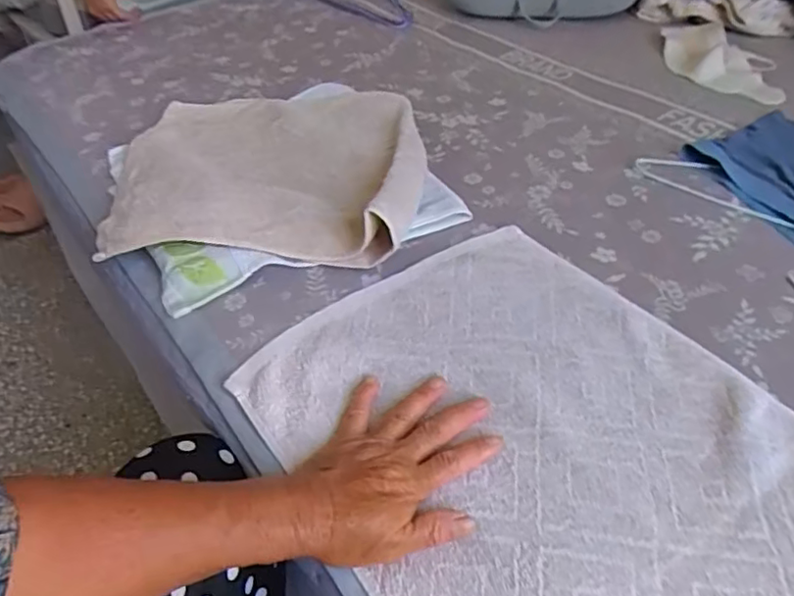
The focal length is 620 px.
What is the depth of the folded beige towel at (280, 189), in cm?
70.9
